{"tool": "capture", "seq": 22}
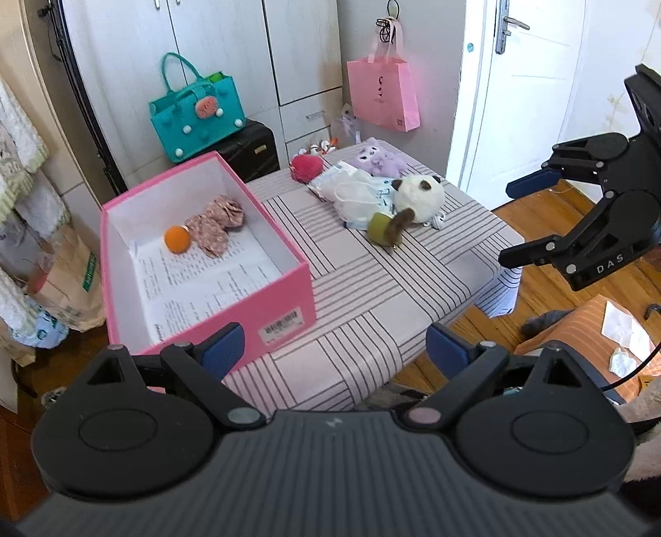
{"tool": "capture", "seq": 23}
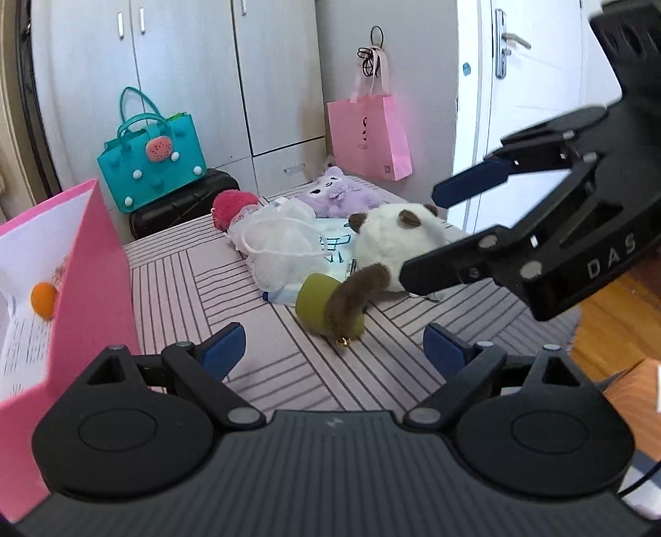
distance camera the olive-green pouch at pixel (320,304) Close to 20.1 cm.
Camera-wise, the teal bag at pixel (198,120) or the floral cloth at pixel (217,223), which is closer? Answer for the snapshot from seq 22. The nearer one is the floral cloth.
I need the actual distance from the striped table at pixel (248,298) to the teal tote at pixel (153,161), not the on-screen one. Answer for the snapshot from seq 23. About 66.9 cm apart.
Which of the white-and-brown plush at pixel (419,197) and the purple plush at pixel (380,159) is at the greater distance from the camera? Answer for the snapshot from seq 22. The purple plush is further.
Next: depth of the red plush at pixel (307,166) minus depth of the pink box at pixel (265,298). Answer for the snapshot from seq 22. About 26.7 cm further away.
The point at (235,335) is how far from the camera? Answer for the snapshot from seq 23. Roughly 13.1 cm.
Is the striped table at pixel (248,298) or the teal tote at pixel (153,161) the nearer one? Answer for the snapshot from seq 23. That's the striped table.
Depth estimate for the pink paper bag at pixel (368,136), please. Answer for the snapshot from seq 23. Depth: 92.8 cm.
